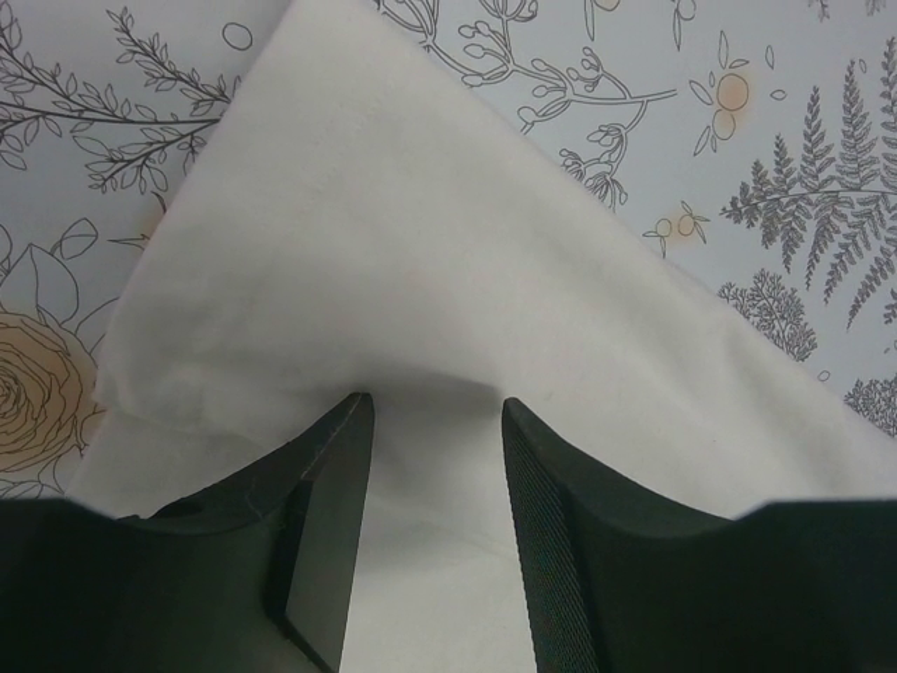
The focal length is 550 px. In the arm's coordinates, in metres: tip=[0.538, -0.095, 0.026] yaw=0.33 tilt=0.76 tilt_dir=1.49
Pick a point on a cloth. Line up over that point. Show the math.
Cloth: pixel (384, 246)
Going straight down, the gripper lands at: (425, 402)
Gap right in the image ≈ -0.012 m
Gap up in the image ≈ 0.043 m
Image right, in the arm's axes = (cos(yaw), sin(yaw)) = (cos(0.33), sin(0.33)) = (0.946, 0.324)
Image up, in the arm's axes = (-sin(yaw), cos(yaw)) = (-0.324, 0.946)
Move = gap right · image right + gap up · image up = -0.012 · (0.946, 0.324) + 0.043 · (-0.324, 0.946) = (-0.025, 0.037) m
New position = tip + move = (0.538, -0.095) + (-0.025, 0.037) = (0.513, -0.058) m
Distance to move = √((-0.025)² + 0.037²) = 0.045 m
Lined up before the move (within 0.02 m)? 0.045 ≥ 0.02, so no
